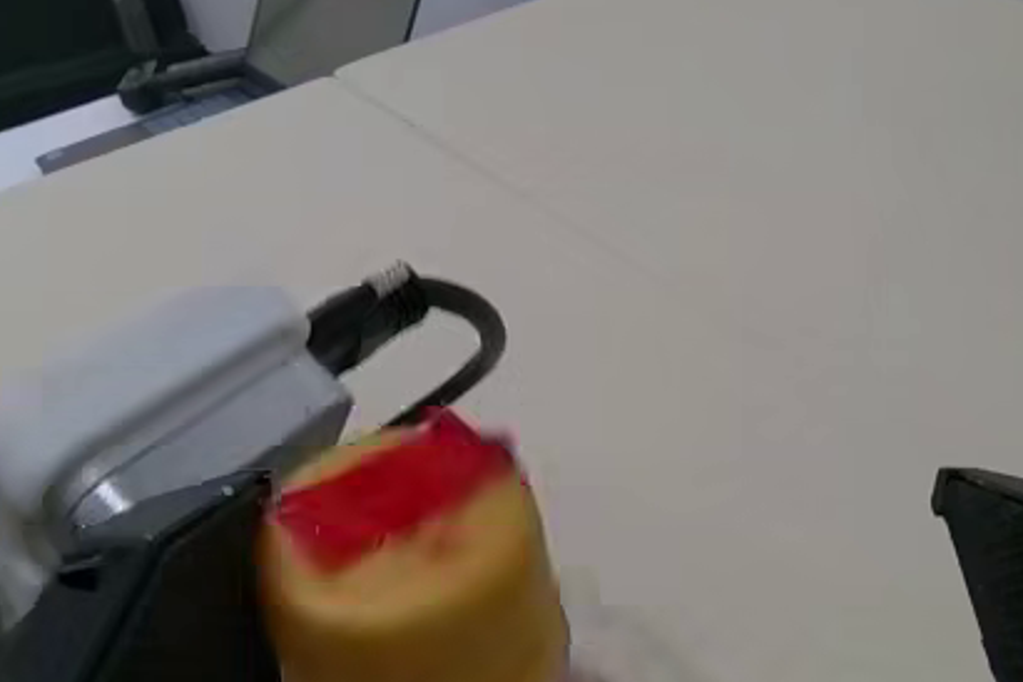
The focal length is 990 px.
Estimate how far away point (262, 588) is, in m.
0.09
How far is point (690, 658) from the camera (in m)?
0.30
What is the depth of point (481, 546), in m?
0.09
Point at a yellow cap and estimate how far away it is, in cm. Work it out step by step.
Position in the image: (424, 643)
Edges: (271, 632), (549, 564)
Apparent span = √((549 - 271)² + (632 - 564)²) = 286 px
Physical span ≈ 2.6 cm
Distance from the camera = focal length × physical span / apparent span = 990 × 2.6 / 286 = 9.0 cm
